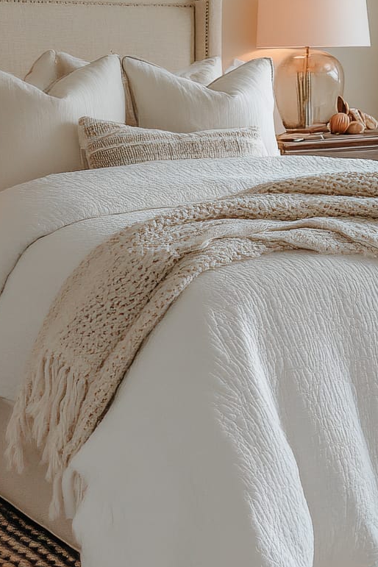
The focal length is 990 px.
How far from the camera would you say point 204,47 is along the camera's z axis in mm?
3790

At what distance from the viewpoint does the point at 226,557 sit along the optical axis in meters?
1.42

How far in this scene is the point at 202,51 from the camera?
3.80 metres

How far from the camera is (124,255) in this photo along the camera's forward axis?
5.71 ft

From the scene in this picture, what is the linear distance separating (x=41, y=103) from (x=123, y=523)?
1.49 meters

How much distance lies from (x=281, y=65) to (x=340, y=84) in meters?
0.26

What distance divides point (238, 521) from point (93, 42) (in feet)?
8.02

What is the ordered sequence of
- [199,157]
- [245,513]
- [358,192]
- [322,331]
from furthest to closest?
[199,157], [358,192], [322,331], [245,513]

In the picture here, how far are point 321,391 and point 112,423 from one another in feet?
1.18

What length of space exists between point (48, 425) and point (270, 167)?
108 centimetres

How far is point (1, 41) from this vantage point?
10.8 feet

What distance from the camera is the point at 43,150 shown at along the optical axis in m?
2.67

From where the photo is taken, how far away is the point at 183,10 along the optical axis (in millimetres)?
3775

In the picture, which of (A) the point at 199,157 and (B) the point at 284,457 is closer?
(B) the point at 284,457

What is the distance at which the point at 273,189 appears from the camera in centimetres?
209

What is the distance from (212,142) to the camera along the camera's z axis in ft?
9.00

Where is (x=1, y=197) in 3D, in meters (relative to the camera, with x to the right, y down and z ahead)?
(-0.41, -0.19, 2.17)

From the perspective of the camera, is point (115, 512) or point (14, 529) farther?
point (14, 529)

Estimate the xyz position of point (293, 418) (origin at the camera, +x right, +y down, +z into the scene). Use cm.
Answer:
(17, 22, 162)

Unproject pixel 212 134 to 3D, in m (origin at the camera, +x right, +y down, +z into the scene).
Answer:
(0.07, -0.42, 2.77)

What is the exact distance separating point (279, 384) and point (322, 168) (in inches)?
43.0

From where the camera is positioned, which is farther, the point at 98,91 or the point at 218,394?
the point at 98,91

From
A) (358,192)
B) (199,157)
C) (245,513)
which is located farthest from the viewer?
(199,157)
